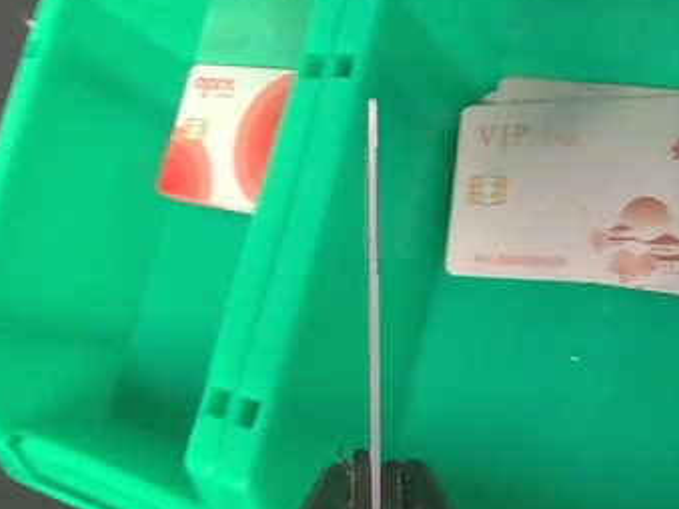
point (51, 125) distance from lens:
26 cm
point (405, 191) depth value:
22 cm
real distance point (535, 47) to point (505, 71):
2 cm
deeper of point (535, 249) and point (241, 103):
point (241, 103)
